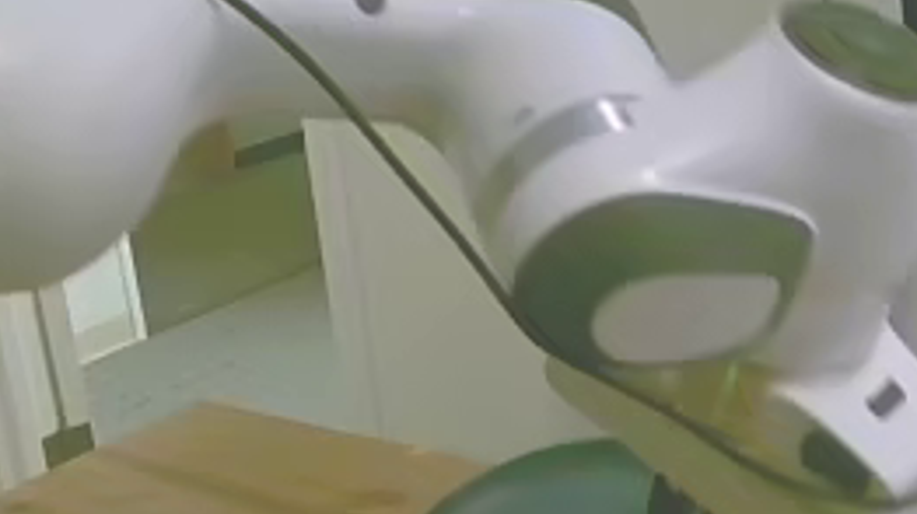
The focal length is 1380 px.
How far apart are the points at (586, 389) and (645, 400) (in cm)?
3.8
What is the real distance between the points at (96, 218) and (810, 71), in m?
0.25
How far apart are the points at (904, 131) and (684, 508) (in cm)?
26.0
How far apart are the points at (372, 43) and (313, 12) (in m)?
0.03
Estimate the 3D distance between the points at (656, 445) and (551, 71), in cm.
21.8
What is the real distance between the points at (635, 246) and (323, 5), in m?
0.15
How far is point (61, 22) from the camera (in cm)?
40.3
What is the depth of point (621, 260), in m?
0.47
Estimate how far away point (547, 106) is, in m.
0.52
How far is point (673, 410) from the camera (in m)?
0.64
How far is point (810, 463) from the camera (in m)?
0.56
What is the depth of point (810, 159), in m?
0.48
